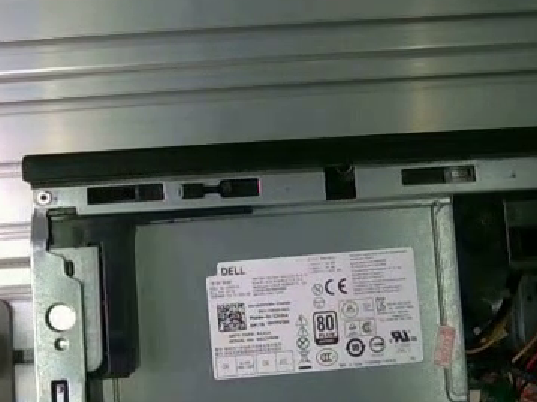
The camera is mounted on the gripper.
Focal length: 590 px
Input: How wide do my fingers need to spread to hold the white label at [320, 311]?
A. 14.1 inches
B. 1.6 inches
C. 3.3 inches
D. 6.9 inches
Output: B
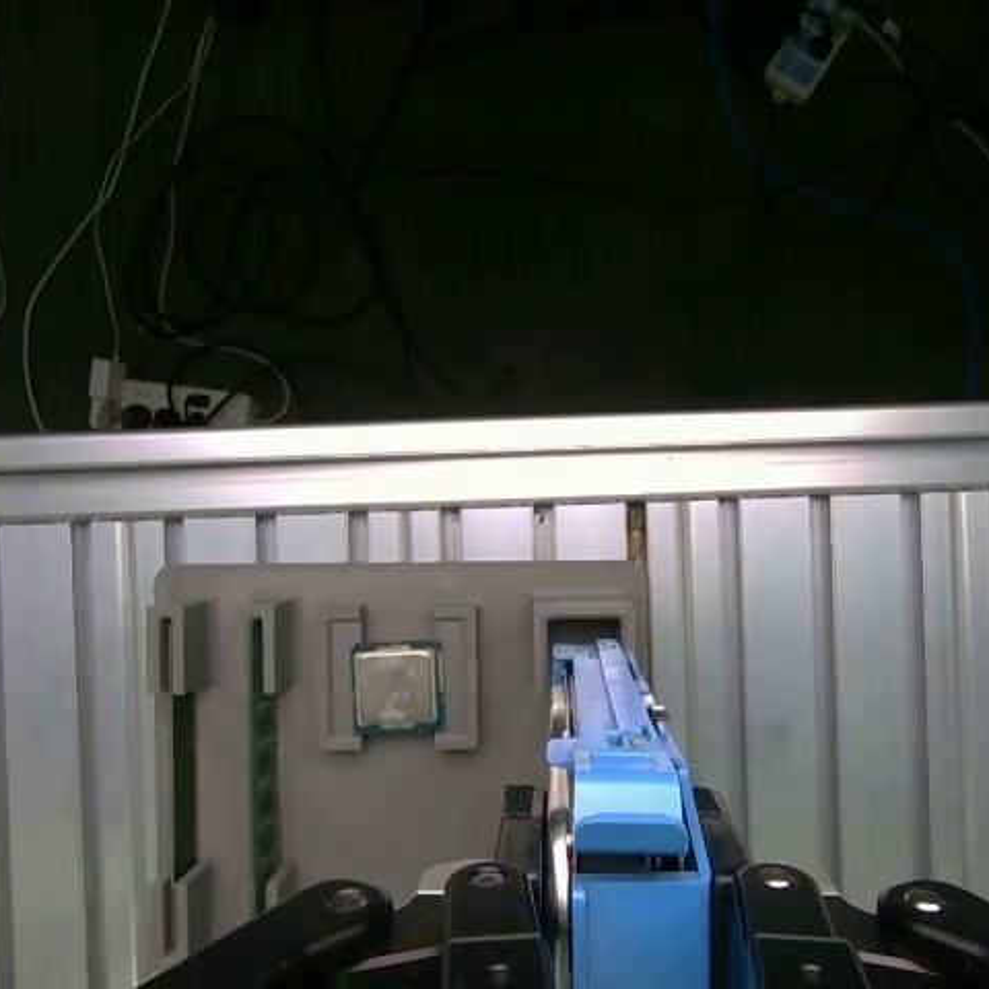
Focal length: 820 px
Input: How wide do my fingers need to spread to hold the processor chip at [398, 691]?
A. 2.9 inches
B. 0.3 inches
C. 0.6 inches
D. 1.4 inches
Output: D
